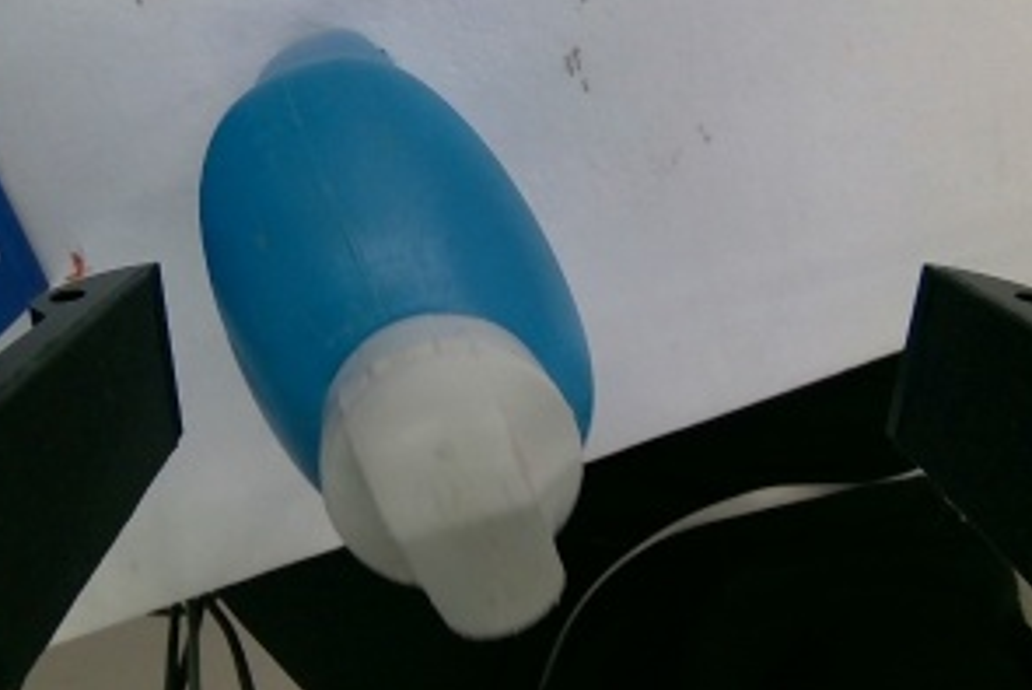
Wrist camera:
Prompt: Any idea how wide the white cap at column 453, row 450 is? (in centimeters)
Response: 3

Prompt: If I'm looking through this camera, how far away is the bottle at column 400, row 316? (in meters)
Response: 0.10

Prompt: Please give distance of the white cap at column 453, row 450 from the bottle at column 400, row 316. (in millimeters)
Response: 21

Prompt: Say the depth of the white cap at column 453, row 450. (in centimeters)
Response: 9

